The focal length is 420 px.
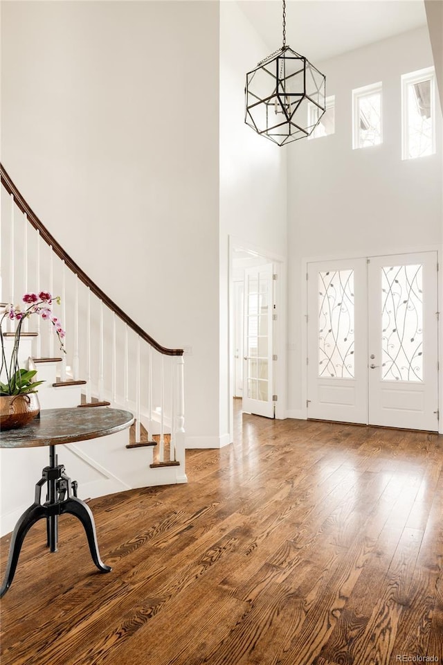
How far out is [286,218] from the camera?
661 centimetres

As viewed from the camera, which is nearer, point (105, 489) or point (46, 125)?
point (105, 489)

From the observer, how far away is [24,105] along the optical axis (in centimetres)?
521

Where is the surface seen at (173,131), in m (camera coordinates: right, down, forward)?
(-0.56, -2.32, 4.90)

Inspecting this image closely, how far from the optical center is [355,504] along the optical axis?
3.23m

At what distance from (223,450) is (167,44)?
468cm

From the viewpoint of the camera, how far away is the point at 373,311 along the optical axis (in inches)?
233

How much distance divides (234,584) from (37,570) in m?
1.08

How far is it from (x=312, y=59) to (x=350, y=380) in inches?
192

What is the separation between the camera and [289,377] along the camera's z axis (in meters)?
6.57

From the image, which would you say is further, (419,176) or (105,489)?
(419,176)

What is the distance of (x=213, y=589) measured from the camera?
2145mm

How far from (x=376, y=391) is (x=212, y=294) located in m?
2.79

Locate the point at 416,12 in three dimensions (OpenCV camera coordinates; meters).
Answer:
(2.49, -4.09, 5.42)

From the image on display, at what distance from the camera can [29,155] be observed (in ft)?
17.0

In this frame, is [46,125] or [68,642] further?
[46,125]

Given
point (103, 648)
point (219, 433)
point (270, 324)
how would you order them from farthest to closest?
point (270, 324) → point (219, 433) → point (103, 648)

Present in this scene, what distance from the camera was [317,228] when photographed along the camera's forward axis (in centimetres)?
638

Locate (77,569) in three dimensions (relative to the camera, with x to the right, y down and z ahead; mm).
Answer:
(-797, 1305, 2336)

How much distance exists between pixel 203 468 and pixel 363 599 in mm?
2195

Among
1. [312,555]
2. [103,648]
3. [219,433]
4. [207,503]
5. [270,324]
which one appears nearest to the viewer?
[103,648]

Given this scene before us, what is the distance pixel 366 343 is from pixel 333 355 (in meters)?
0.51

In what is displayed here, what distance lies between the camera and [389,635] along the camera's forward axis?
1.82 m
